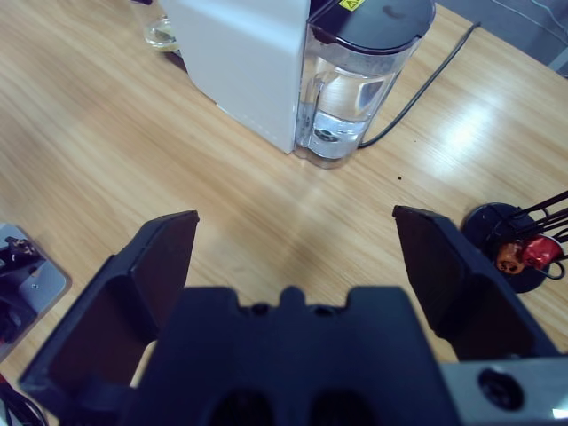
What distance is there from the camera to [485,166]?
13.96 inches

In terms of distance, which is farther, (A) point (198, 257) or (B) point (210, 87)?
(B) point (210, 87)

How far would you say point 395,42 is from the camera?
184 millimetres

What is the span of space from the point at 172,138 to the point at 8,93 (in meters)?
0.256

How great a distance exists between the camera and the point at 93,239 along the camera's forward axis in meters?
0.295

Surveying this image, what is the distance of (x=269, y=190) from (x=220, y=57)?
0.485 feet

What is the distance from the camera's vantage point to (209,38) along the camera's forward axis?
0.841 ft

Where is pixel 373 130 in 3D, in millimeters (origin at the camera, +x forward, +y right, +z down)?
(363, 113, -132)

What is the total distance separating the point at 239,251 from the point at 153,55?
1.069 ft

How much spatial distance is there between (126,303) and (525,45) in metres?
2.389

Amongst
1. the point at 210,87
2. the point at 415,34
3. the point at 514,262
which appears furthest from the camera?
the point at 210,87

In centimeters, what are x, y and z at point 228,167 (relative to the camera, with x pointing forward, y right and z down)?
(33.3, -7.9, -7.4)

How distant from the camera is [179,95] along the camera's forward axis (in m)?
0.363

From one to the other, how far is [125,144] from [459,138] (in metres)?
0.447

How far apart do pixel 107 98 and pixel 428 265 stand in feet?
1.440

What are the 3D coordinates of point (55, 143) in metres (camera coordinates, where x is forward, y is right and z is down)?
(0.329, -0.300, -0.105)

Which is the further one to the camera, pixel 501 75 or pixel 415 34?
pixel 501 75

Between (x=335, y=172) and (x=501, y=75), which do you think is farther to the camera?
(x=501, y=75)

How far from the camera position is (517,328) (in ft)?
0.199

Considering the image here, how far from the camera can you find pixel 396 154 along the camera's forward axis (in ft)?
1.157

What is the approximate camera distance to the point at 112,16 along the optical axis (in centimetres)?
40.7

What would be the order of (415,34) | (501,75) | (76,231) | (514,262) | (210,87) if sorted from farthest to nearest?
(501,75)
(210,87)
(76,231)
(514,262)
(415,34)

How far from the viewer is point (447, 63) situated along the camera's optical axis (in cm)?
41.0
